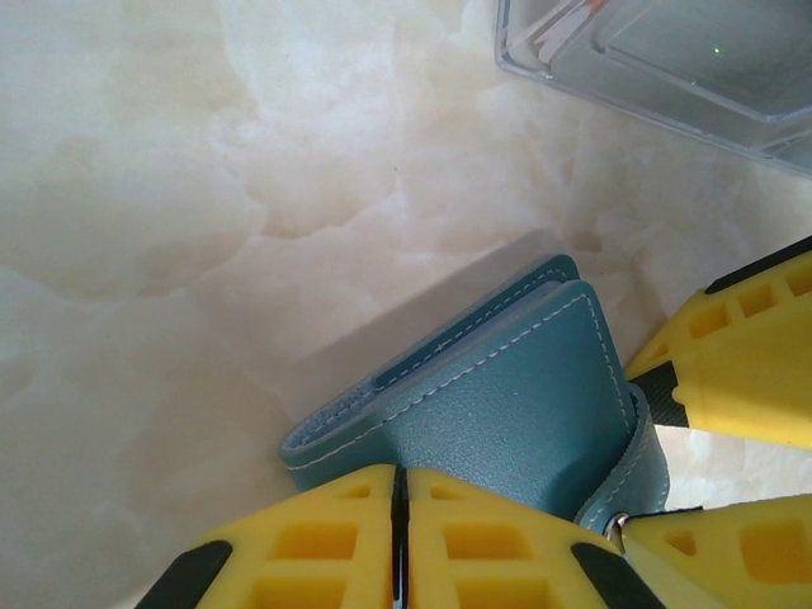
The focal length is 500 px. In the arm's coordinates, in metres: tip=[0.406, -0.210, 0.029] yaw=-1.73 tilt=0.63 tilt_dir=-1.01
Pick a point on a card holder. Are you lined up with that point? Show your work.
Card holder: pixel (508, 392)
Where the gripper would land if lowered vertically: (369, 466)
Error right in the picture ≈ 0.023 m
Error up in the picture ≈ 0.017 m
Picture right, in the arm's axes = (cos(yaw), sin(yaw)) = (cos(-1.73), sin(-1.73)) = (-0.159, -0.987)
Picture up, in the arm's axes = (-sin(yaw), cos(yaw)) = (0.987, -0.159)
Move = error right × picture right + error up × picture up = 0.023 × (-0.159, -0.987) + 0.017 × (0.987, -0.159) = (0.013, -0.025) m
Target = tip + move = (0.406, -0.210) + (0.013, -0.025) = (0.419, -0.235) m
Distance to move = √(0.013² + (-0.025)²) = 0.028 m
Lined up (within 0.02 m)? 0.028 ≥ 0.02, so no
